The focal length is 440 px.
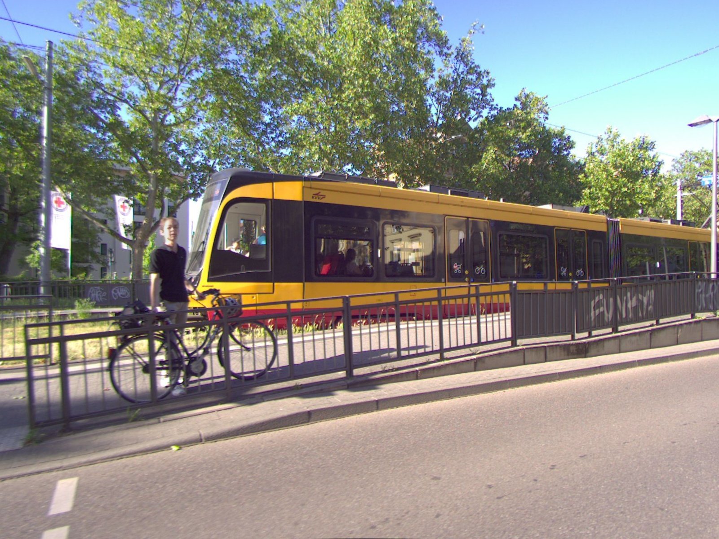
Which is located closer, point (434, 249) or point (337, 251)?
point (337, 251)

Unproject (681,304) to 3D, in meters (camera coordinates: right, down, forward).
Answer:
(6.85, 0.71, 9.27)

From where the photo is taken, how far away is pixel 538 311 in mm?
7004

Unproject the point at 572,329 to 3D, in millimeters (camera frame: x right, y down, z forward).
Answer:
(3628, 988, 7443)

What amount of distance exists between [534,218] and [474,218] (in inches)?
90.0

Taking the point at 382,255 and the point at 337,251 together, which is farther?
the point at 382,255

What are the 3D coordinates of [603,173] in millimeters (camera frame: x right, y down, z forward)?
(15746, -5948, 28205)

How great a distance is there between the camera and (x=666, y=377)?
20.7ft

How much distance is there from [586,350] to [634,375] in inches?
39.6

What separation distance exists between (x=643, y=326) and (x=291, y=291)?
6805 mm

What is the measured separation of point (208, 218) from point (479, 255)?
22.2 ft

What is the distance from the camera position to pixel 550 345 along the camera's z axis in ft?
22.7

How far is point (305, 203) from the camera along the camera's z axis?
9.03 meters

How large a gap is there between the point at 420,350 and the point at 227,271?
4.23 meters

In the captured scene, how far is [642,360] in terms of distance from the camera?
7308 mm

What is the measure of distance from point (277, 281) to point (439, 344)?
3846 mm

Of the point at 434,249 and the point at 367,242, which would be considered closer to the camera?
the point at 367,242

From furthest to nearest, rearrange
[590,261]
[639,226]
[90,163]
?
[90,163] > [639,226] > [590,261]

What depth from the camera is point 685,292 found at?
939 centimetres

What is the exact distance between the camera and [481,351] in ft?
20.7

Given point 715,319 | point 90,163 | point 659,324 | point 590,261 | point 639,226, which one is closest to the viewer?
point 659,324

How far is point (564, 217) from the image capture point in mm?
13113

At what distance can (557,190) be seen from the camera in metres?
36.9
